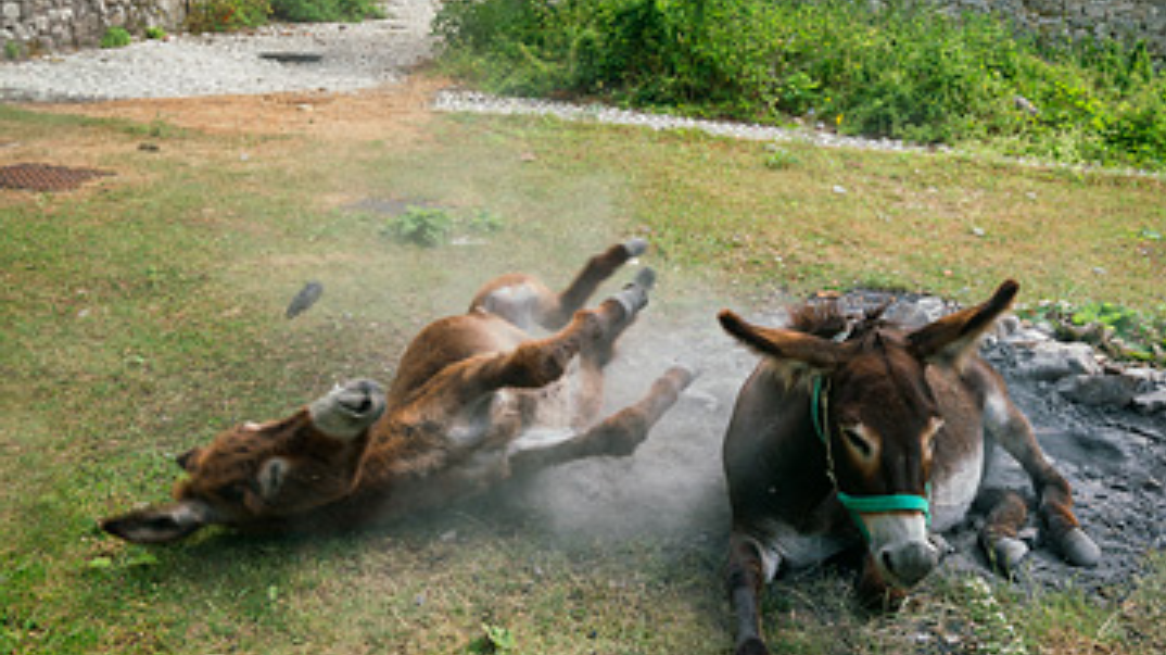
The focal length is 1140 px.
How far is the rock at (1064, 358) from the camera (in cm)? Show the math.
Edges: (1019, 364), (1100, 364)
True span ≈ 30.7 cm
Apparent span = 1100 - 1019 = 81 px
Depth = focal length * true span / apparent span = 1140 * 30.7 / 81 = 432.1 cm
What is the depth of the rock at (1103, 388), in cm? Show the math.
Edges: (1059, 387), (1137, 391)
True span ≈ 28.5 cm
Apparent span = sqrt((1137 - 1059)^2 + (391 - 387)^2) = 78 px
Depth = focal length * true span / apparent span = 1140 * 28.5 / 78 = 416.5 cm
